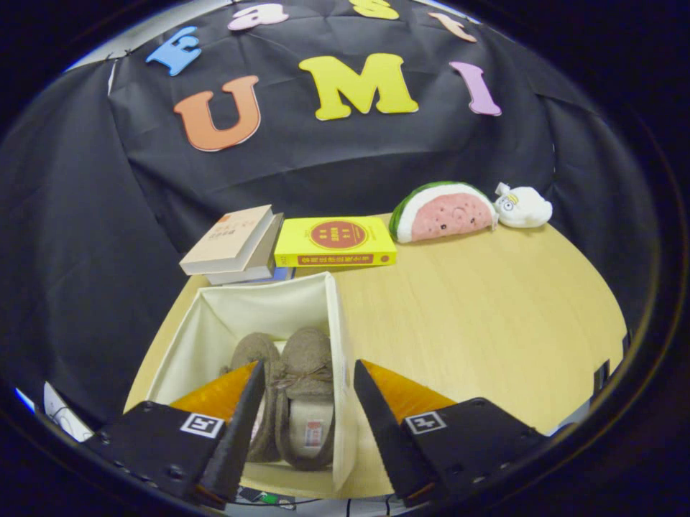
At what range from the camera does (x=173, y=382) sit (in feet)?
0.544

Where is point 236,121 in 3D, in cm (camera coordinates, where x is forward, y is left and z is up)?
(59.8, 35.1, 55.2)

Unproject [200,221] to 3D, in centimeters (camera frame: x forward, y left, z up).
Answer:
(78.8, 57.5, 17.6)

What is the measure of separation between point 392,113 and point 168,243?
104.3cm

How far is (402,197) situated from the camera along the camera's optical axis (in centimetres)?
82.0

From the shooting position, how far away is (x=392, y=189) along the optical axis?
79.9cm

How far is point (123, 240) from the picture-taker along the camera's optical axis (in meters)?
0.552

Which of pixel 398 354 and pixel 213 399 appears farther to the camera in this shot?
pixel 398 354

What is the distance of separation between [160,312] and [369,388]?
3.191ft

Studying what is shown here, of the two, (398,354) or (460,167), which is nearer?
(398,354)

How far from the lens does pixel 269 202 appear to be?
2.577 feet

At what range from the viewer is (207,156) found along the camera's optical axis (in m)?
0.646

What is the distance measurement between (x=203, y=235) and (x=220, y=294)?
0.707 metres

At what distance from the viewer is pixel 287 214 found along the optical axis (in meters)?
0.819

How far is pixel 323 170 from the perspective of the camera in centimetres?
74.2

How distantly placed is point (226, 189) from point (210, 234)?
30.5 cm

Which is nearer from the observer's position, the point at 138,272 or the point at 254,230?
the point at 254,230

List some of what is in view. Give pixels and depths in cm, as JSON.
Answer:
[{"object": "storage box", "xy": [264, 317], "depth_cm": 28.9}, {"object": "table", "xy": [481, 323], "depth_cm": 32.8}, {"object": "yellow book", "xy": [333, 240], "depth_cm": 51.5}]
